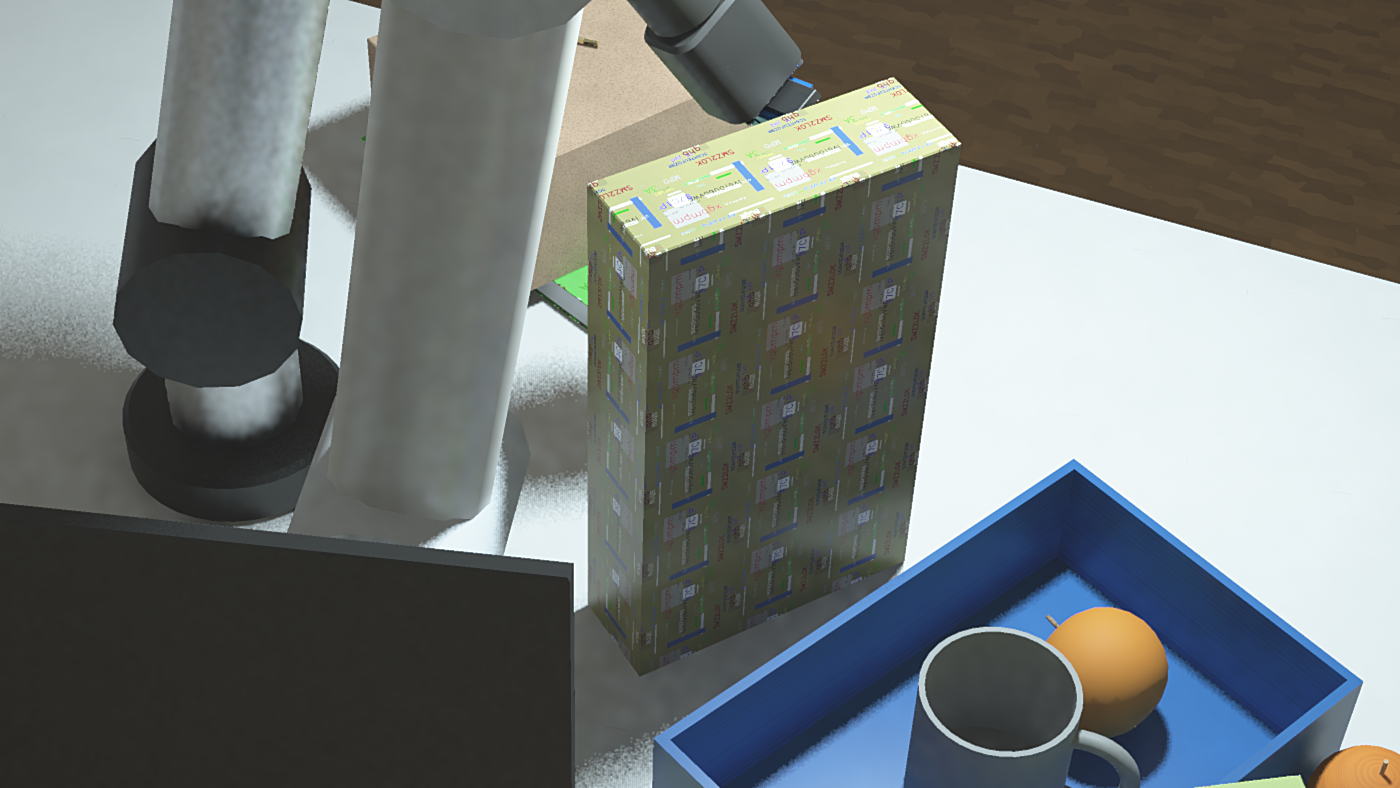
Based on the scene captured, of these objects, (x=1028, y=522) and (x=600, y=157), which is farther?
(x=600, y=157)

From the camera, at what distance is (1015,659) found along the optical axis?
1.27 metres

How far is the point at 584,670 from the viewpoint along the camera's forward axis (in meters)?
1.34

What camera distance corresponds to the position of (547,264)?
1.51 meters

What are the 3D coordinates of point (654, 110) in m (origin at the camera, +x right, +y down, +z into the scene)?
(-0.027, -0.170, 1.492)

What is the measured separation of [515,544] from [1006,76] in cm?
150.1

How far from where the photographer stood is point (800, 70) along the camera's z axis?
2.76m

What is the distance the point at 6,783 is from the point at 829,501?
557 millimetres

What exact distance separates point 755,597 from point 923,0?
5.362ft

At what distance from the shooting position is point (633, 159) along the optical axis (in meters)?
1.50

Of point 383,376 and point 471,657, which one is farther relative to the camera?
point 383,376

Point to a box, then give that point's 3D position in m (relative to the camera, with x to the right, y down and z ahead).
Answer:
[760, 367], at (0.030, -0.013, 1.217)

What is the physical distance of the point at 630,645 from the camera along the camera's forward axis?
1330mm

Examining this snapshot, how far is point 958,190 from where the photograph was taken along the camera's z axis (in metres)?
1.63

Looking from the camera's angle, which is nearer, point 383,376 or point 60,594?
point 60,594

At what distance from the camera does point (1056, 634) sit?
50.81 inches

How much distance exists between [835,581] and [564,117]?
32.9cm

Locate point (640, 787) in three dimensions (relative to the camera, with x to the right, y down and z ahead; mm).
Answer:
(-31, 203, 1285)
